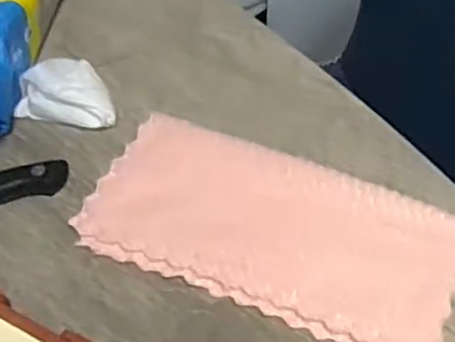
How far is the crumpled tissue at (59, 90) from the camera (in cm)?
50.2
